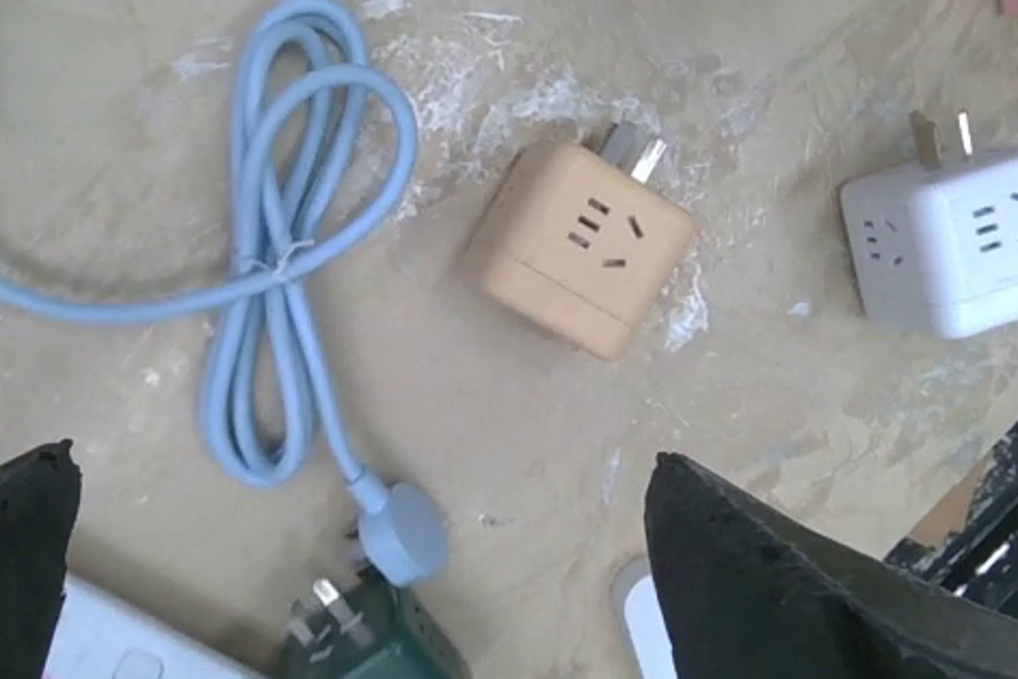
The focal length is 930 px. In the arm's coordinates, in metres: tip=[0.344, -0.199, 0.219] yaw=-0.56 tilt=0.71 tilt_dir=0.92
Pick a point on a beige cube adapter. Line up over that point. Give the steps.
Beige cube adapter: pixel (578, 245)
Going straight down, the gripper lands at: (341, 301)
Offset right in the image ≈ 0.075 m
Offset up in the image ≈ 0.026 m
Image right, in the arm's axes = (cos(yaw), sin(yaw)) = (cos(-0.56), sin(-0.56)) = (0.847, -0.531)
Image up, in the arm's axes = (-sin(yaw), cos(yaw)) = (0.531, 0.847)
Move = offset right × image right + offset up × image up = 0.075 × (0.847, -0.531) + 0.026 × (0.531, 0.847) = (0.077, -0.018) m
Target = tip + move = (0.344, -0.199) + (0.077, -0.018) = (0.421, -0.217) m
Length of the move = √(0.077² + (-0.018)²) = 0.079 m
Already lined up (within 0.02 m)? 0.079 ≥ 0.02, so no
